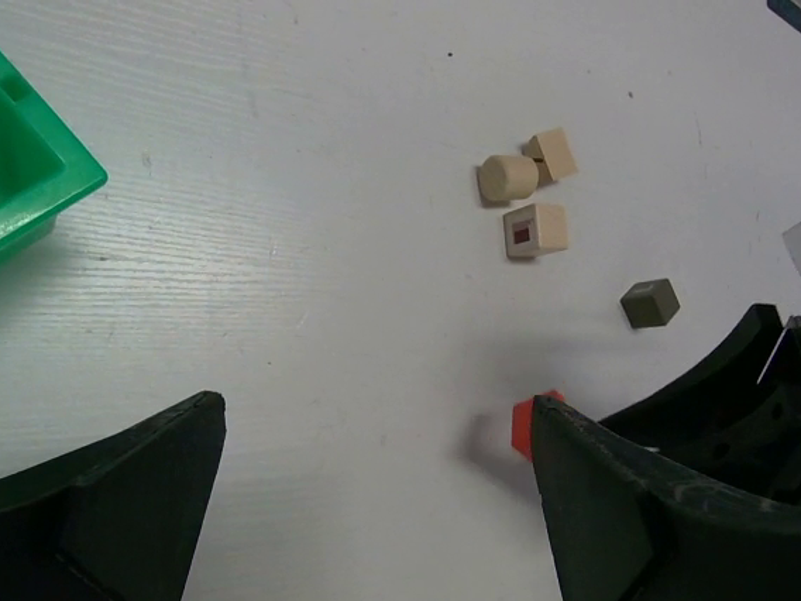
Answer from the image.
I want a half-size crop that includes the part of the green plastic bin at x=24, y=168. Which half do I discard, left or right?
Right
Hand placement for shoving the grey-brown block at x=650, y=304 away from the gripper: left or right side of it, from the camera's view?
Left
